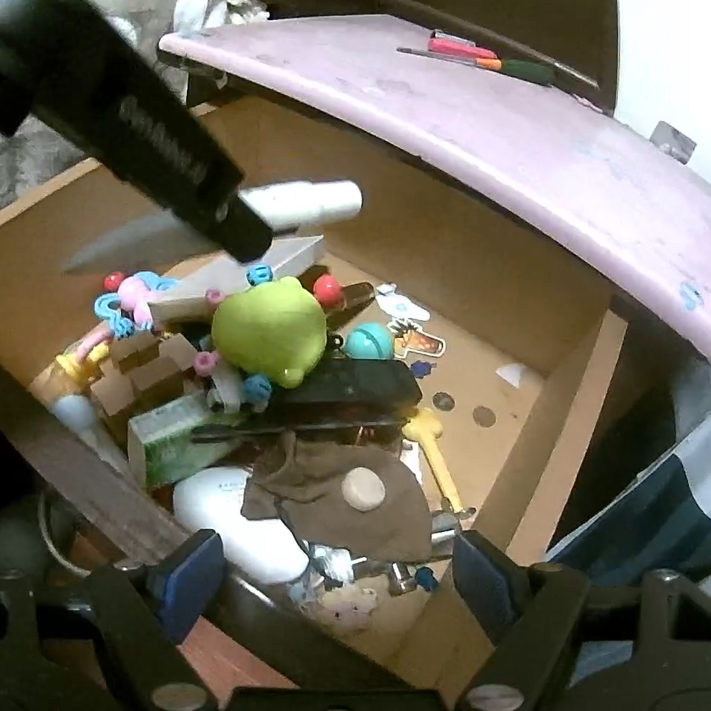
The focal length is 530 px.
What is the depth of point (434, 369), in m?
0.446
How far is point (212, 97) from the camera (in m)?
0.396
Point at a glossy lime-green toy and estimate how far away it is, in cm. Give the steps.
Position in the image: (269, 329)
Opposite edges: (240, 367), (305, 289)
Size in pixels = sqrt((305 - 240)^2 + (367 - 289)^2) = 102 px
Actual size: about 6.2 cm
Depth = focal length * actual size / size in pixels = 530 * 6.2 / 102 = 32.2 cm
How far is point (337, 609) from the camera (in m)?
0.310
